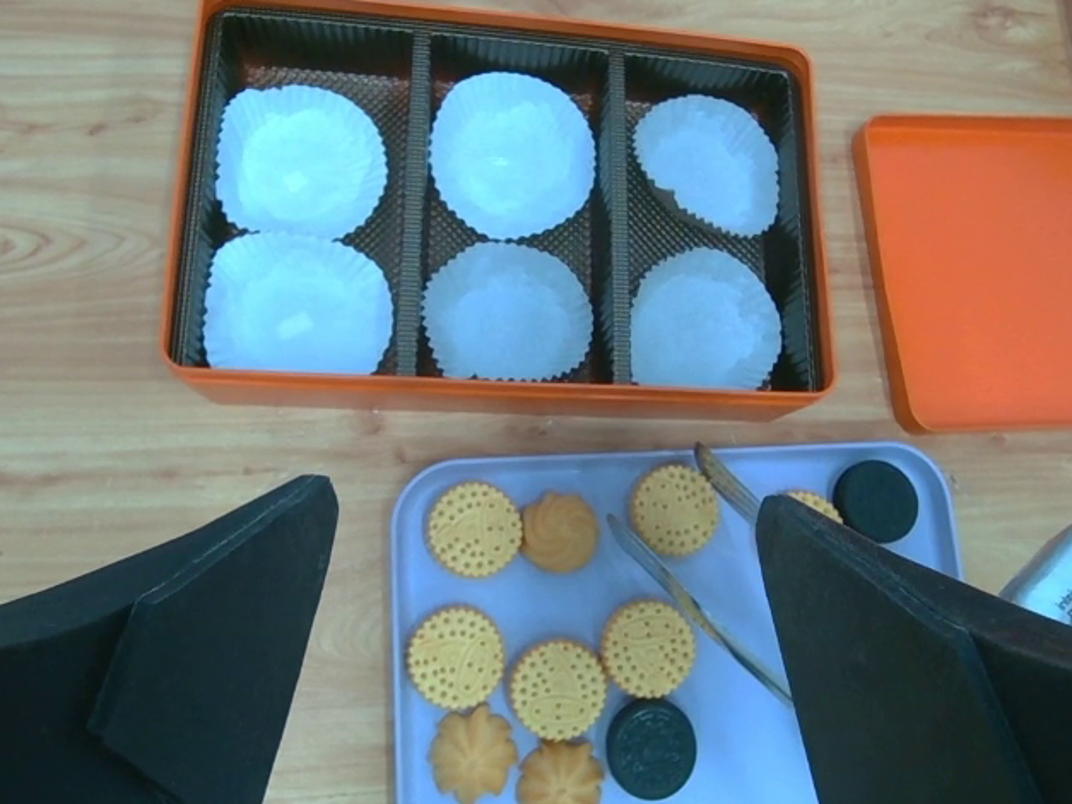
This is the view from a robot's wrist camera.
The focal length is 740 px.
Q1. When adding a border on one side to centre the orange lid, which side is left without a border, right or left?
A1. left

Q2. To decrease the gap between the orange lid and the golden cookie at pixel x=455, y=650 by moving only the orange lid, do I sweep it left or right in the image?
A2. left

Q3. With a gradient filter shading the upper part of the frame, which of the golden cookie or the orange lid receives heavier shading?
A3. the orange lid

